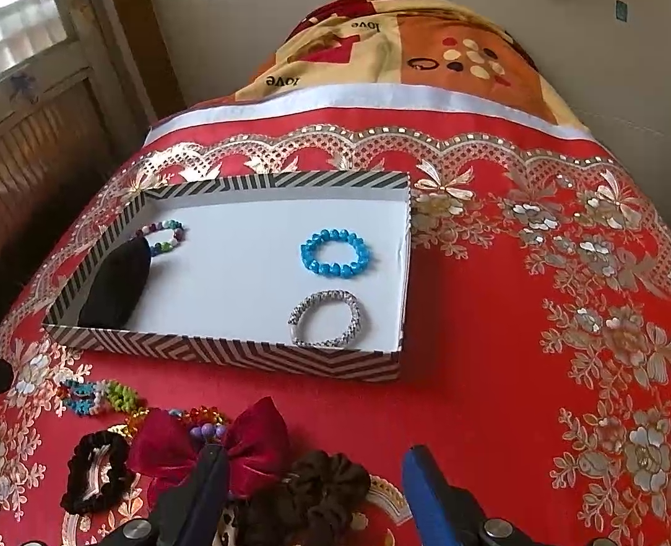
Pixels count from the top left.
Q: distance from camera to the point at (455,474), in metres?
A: ~0.196m
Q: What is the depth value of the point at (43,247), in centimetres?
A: ~55.9cm
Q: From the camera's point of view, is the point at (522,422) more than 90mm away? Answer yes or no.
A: Yes
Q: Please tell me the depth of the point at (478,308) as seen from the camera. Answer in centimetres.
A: ~29.0cm
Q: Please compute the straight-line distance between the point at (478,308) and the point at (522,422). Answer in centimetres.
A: ~10.0cm
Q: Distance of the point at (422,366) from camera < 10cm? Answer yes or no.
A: No
